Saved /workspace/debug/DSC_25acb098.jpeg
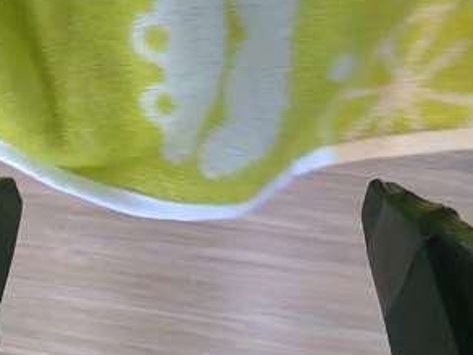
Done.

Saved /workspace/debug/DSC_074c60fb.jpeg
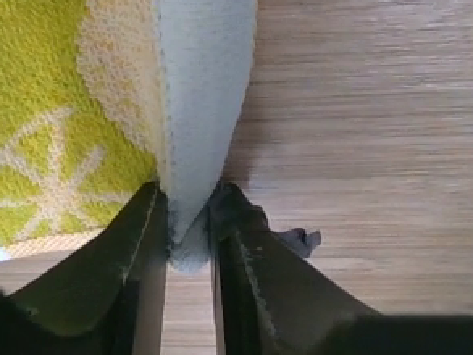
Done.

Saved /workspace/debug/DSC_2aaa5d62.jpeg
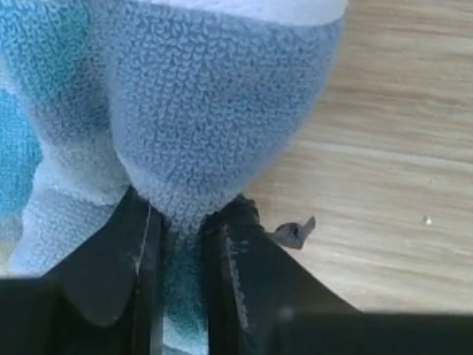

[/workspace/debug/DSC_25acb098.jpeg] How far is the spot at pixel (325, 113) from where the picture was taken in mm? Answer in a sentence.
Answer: The range from the camera to the spot at pixel (325, 113) is 183 millimetres.
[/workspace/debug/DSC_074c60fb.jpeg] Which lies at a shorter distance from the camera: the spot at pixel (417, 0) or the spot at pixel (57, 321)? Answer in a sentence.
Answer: In the comparison between the spot at pixel (417, 0) and the spot at pixel (57, 321), the closer to the camera is the spot at pixel (57, 321).
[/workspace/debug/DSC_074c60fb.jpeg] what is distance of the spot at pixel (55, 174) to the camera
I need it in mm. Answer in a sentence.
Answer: The camera depth at the spot at pixel (55, 174) is 144 millimetres.
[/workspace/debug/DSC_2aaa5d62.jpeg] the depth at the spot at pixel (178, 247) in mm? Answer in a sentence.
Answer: The spot at pixel (178, 247) is at a depth of 122 millimetres.
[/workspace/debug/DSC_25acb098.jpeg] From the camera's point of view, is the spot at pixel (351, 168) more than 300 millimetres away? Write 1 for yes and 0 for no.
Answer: 0
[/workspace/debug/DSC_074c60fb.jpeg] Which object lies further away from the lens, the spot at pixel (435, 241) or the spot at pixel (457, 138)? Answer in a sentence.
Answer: Of the spot at pixel (435, 241) and the spot at pixel (457, 138), the more distant from the viewpoint is the spot at pixel (435, 241).
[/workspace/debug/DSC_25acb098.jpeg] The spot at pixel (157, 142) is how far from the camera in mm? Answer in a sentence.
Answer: Along the camera's viewing axis, the spot at pixel (157, 142) is 198 millimetres out.
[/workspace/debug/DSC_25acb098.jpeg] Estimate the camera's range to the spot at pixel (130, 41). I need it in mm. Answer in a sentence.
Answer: Along the camera's viewing axis, the spot at pixel (130, 41) is 180 millimetres out.
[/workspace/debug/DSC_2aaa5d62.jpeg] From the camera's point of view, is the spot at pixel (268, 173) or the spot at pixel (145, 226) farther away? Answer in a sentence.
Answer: Of the spot at pixel (145, 226) and the spot at pixel (268, 173), the one sitting further away is the spot at pixel (268, 173).
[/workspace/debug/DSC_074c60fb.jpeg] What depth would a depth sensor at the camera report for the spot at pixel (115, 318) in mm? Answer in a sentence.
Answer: The camera depth at the spot at pixel (115, 318) is 75 millimetres.
